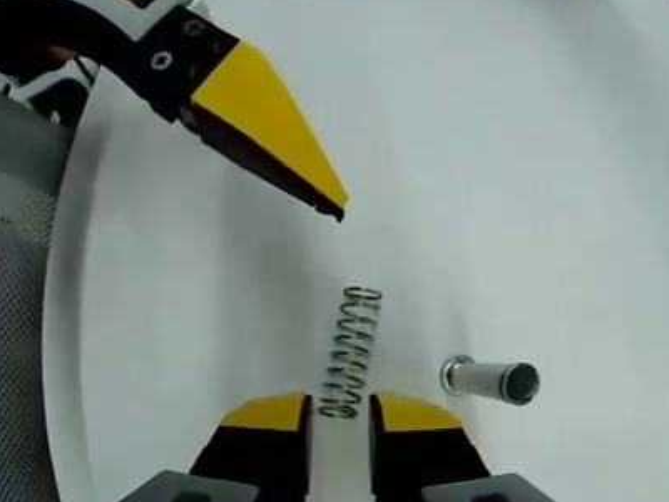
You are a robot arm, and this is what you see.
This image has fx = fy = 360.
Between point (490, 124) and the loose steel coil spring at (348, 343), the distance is 130 millimetres.
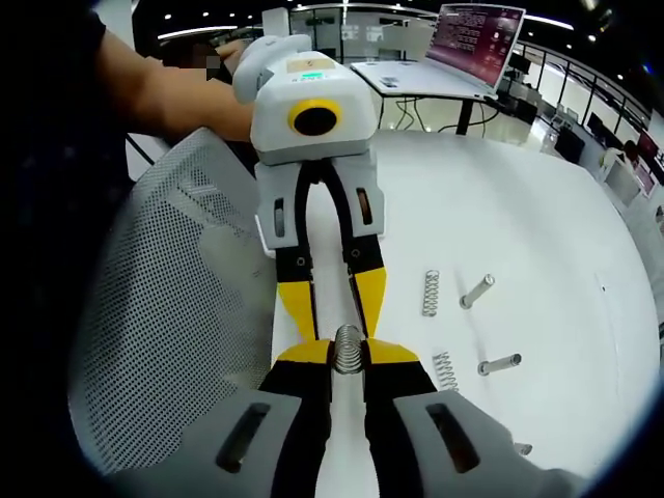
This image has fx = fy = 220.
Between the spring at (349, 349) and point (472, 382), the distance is 154 millimetres.
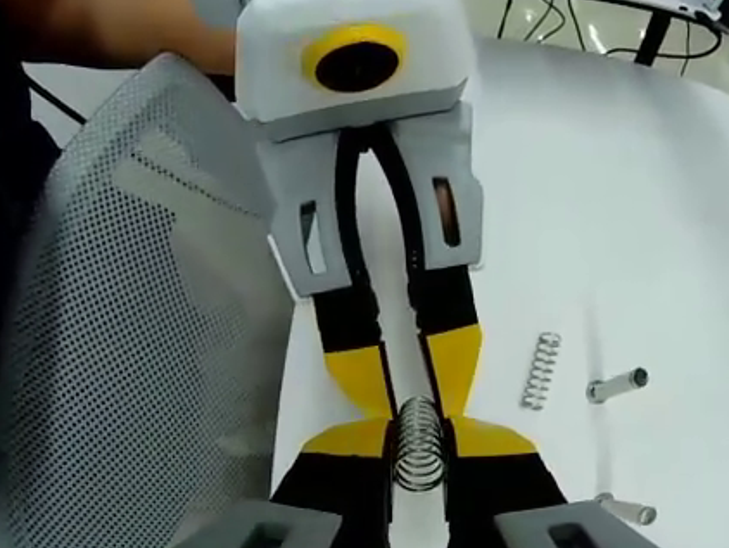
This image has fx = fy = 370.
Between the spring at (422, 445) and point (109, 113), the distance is 221 millimetres.
